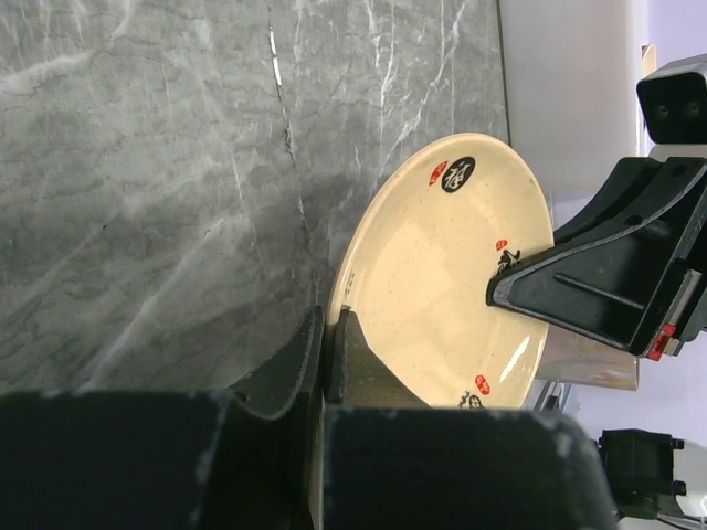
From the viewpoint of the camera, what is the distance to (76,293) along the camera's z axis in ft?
0.42

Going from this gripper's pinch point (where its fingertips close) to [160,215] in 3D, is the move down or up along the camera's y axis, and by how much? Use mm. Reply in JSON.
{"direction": "up", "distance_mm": 36}

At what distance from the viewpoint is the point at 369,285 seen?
0.17 m

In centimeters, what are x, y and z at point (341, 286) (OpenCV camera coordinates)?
(-0.3, 0.6, 13.4)

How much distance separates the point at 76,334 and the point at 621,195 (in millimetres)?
256

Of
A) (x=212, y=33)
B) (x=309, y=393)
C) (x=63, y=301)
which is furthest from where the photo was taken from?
(x=212, y=33)

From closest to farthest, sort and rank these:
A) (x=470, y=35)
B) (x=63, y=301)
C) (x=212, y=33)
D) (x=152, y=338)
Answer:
(x=63, y=301), (x=152, y=338), (x=212, y=33), (x=470, y=35)

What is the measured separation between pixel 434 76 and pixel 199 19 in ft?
0.70

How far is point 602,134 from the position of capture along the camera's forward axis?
42.0cm

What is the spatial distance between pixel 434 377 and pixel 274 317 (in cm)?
8.1

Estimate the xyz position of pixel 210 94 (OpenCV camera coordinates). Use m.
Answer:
(-0.055, -0.067, 0.167)

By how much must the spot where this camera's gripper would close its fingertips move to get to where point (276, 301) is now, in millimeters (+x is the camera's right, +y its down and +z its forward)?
(-28, -2, 45)

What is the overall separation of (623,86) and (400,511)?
48.0 centimetres

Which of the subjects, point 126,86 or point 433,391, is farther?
point 433,391

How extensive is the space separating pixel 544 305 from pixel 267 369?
173 millimetres

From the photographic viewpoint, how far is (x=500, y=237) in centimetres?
21.3

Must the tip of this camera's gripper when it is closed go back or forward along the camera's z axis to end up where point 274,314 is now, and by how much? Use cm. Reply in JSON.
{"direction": "forward", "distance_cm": 4.4}

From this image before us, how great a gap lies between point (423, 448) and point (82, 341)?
13.1 centimetres

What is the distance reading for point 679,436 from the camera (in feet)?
2.40

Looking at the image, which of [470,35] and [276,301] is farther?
[470,35]

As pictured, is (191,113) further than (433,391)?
No

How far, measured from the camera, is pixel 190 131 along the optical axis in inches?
6.30

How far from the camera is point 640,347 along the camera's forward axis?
214mm

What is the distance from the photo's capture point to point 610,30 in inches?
15.48

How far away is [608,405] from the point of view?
2.595 ft

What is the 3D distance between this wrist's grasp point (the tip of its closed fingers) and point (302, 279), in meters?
0.06

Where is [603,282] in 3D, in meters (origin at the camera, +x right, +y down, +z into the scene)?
(0.130, 0.007, 0.221)
